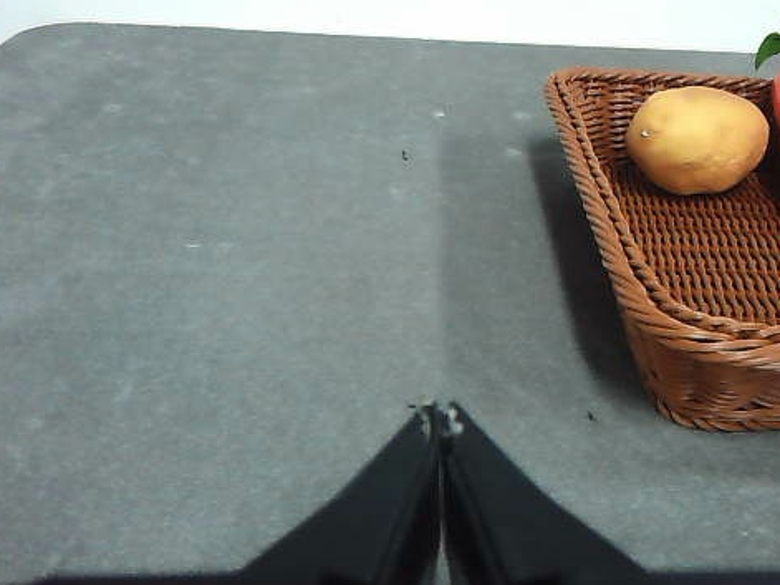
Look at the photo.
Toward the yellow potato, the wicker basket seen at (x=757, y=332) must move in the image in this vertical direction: up.
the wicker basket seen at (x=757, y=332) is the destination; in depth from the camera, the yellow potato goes closer
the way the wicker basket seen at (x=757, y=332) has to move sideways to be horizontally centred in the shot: left.
